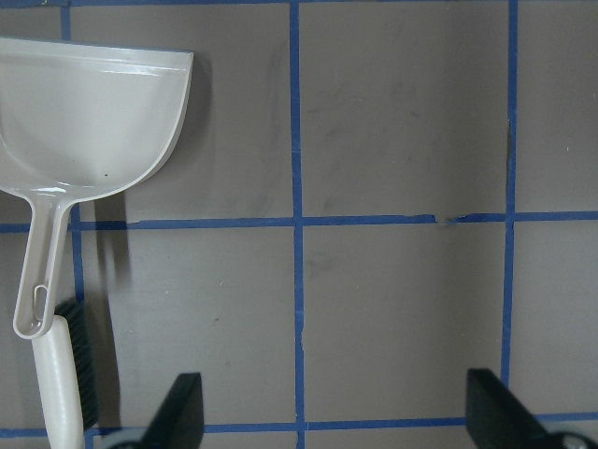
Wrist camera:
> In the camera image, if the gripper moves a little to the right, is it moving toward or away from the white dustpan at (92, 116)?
Away from.
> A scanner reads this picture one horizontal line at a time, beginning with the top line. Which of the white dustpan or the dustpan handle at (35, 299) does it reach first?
The white dustpan.
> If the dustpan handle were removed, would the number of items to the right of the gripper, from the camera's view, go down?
No.
